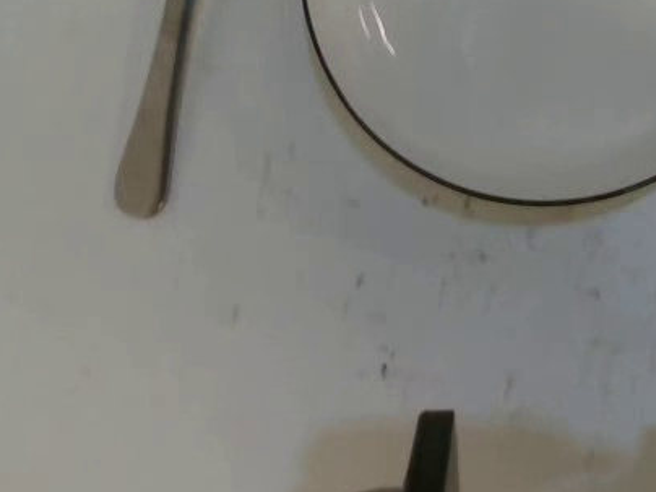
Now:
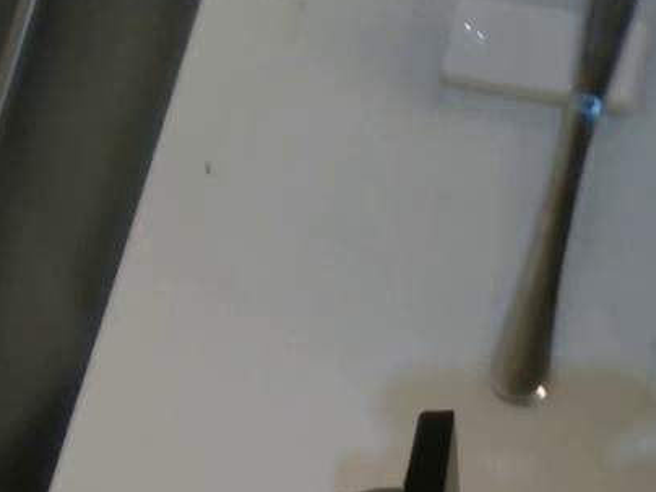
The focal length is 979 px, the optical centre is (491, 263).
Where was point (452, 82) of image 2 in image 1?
out of view
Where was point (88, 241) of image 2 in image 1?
out of view
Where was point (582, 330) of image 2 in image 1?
[200, 148]
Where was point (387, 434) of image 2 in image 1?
[16, 254]
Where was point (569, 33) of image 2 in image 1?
out of view
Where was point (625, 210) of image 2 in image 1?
[241, 36]
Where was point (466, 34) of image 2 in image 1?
out of view
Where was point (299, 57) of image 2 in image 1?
out of view
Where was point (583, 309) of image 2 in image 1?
[202, 129]
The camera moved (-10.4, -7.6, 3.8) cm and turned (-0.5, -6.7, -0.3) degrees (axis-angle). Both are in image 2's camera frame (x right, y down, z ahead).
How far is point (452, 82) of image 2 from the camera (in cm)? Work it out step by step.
Match in image 1: out of view, so can't triangulate
Estimated depth ≈ 38.3 cm
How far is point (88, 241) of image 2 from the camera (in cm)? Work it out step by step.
Match in image 1: out of view, so can't triangulate
Estimated depth ≈ 62.1 cm
